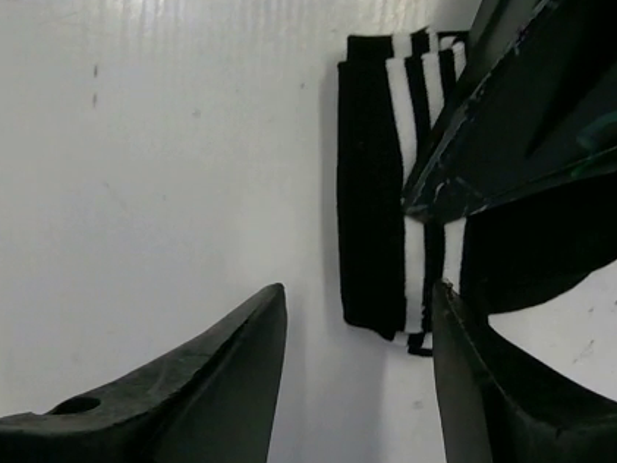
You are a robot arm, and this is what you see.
Query: Locate a black sock with one point.
Result: column 377, row 192
Query: camera to point column 227, row 123 distance pls
Result: 170 millimeters, roughly.
Query: Need the farther of point column 144, row 430 and point column 460, row 284 from the camera.
Result: Point column 460, row 284, it's more distant.
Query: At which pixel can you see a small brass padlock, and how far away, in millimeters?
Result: The camera can't see the small brass padlock from here.
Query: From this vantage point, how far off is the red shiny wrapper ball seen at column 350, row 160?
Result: I don't see any red shiny wrapper ball in this image.
Query: Find the counter. Give the pixel, then the depth in millimeters.
Result: column 116, row 100, 167 millimeters
